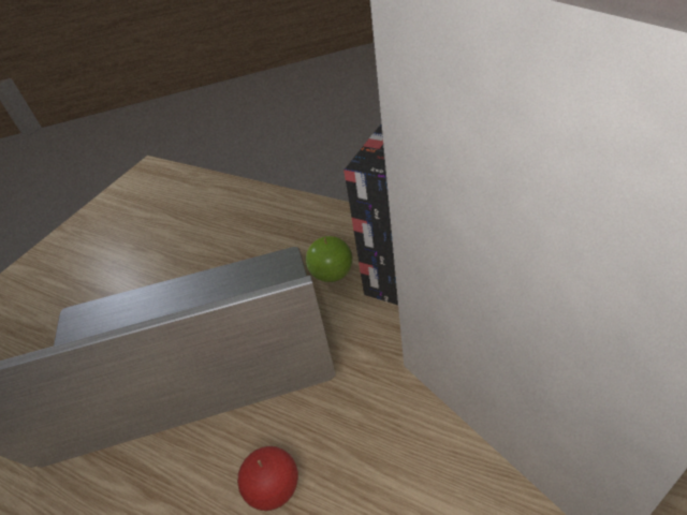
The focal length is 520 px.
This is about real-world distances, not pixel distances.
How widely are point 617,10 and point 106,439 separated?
609 mm

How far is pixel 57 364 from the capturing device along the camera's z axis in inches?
17.16

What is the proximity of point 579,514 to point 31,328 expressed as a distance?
728mm

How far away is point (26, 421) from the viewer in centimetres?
50.0

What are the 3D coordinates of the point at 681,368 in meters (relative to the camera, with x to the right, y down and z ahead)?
(0.187, 0.062, 0.283)

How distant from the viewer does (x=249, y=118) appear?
281.3 cm

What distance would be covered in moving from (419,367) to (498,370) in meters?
0.15

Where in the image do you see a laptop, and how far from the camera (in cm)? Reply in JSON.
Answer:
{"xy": [140, 365], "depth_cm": 47.4}

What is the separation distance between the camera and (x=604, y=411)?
0.36 meters

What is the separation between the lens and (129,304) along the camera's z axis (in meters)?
0.75

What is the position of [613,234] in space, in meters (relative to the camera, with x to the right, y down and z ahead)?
(0.144, -0.012, 0.273)

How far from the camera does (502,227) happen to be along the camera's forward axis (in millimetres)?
344

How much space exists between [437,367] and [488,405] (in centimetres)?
7.0

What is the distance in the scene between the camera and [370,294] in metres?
0.70

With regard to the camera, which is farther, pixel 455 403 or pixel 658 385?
pixel 455 403

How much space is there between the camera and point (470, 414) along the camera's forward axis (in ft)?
1.78
